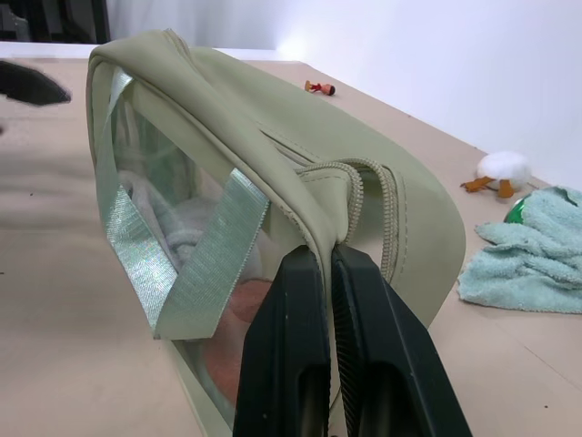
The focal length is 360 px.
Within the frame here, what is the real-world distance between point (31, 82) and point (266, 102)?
0.215 metres

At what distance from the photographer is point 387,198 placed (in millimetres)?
111

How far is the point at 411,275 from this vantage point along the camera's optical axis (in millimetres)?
123

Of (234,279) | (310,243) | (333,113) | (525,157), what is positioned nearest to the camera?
(310,243)

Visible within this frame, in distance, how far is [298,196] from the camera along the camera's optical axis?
0.102 metres

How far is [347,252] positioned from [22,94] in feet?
0.963

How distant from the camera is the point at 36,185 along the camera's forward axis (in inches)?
13.24

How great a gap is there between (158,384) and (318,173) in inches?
6.64

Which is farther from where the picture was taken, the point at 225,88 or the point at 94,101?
the point at 94,101

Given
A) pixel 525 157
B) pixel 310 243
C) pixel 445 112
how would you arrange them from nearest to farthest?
pixel 310 243
pixel 525 157
pixel 445 112

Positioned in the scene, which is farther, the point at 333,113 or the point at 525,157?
the point at 525,157

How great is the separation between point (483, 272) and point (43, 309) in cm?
35.9

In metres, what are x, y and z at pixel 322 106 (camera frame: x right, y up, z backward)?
(0.016, 0.048, -0.154)

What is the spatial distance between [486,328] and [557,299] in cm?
9.3

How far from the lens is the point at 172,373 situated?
0.706 feet

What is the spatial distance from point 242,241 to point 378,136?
6.6 cm

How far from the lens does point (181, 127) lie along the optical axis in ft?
0.476

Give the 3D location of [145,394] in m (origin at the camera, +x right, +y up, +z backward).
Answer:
(-0.080, -0.100, -0.202)

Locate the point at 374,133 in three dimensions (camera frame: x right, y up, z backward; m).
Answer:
(0.034, 0.033, -0.138)

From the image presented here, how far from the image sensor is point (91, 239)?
0.293 m

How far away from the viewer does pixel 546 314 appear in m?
0.321

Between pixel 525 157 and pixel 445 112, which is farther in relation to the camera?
pixel 445 112

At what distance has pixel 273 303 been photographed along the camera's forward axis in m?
0.073
